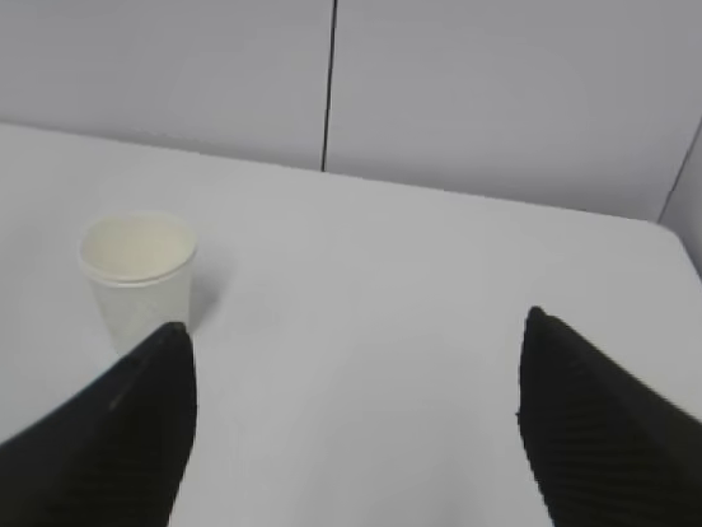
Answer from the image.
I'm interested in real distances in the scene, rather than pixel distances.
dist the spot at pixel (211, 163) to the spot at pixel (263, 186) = 69 mm.
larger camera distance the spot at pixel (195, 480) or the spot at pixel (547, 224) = The spot at pixel (547, 224).
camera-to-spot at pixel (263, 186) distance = 638 mm.
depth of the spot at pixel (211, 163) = 661 mm.
